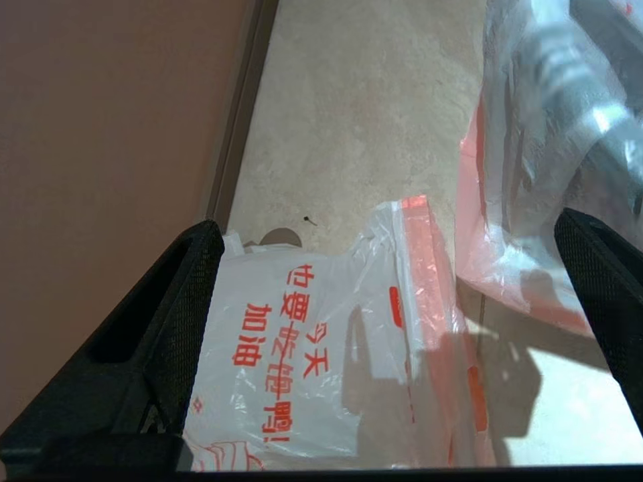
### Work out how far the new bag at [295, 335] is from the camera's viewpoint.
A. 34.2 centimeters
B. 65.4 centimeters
A.

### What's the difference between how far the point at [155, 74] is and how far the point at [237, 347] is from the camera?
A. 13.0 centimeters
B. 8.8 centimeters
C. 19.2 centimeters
A.

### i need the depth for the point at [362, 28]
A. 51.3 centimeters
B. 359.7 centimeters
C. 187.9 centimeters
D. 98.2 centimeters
A.

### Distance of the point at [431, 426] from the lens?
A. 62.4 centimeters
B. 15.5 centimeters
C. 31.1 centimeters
C.

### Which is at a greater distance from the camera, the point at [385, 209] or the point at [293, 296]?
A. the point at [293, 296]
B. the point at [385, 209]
B.

